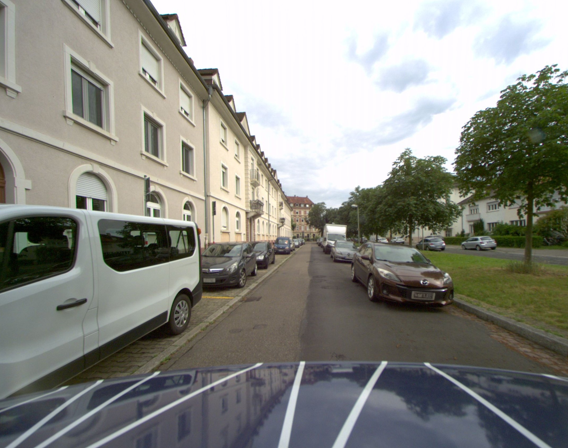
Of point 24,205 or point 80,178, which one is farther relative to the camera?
point 80,178

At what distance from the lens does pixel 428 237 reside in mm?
24479

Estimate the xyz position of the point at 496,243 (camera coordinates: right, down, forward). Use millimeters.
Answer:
(22040, 2048, 23262)

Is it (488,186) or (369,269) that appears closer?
(369,269)

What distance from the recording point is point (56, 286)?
7.70ft

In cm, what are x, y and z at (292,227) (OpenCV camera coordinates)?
(308, 129, 7827)

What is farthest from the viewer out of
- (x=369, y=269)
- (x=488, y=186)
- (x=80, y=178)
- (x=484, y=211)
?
(x=484, y=211)

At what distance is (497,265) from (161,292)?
11.1 metres

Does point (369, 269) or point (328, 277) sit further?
point (328, 277)

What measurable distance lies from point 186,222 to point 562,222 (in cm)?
3250

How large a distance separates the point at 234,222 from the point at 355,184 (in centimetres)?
2448

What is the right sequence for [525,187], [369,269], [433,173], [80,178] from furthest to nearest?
1. [433,173]
2. [525,187]
3. [80,178]
4. [369,269]

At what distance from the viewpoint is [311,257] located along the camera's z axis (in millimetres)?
16141

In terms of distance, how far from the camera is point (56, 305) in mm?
2269

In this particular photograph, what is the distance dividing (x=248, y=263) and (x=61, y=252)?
677 centimetres

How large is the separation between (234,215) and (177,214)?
303 inches

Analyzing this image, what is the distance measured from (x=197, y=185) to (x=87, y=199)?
685 centimetres

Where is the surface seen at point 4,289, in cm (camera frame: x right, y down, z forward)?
(-241, 58, 228)

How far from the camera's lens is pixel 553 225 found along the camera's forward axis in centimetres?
2144

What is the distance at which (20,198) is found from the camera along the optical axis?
589 cm

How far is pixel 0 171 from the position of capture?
18.7 ft

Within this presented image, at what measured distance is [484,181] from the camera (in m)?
9.62

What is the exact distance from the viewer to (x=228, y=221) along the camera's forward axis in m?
18.3
